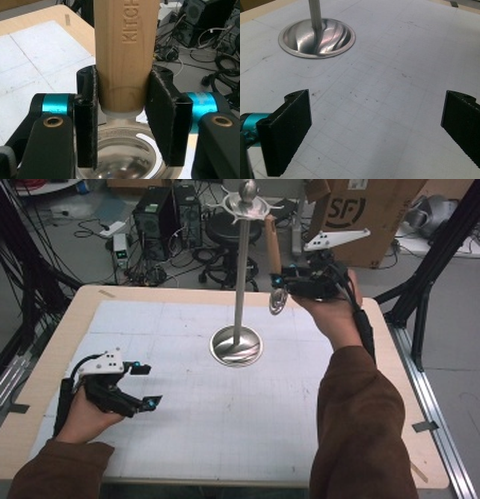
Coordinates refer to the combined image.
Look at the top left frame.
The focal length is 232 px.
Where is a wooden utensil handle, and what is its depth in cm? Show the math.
Position in the image: (129, 17)
Endpoints: (96, 31), (155, 31)
Apparent size = 155 - 96 = 59 px
True size ≈ 2.3 cm
Distance from the camera = focal length × true size / apparent size = 232 × 2.3 / 59 = 9.0 cm
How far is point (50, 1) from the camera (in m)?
2.06
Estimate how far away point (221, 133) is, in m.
0.06
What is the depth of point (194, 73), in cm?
150.9
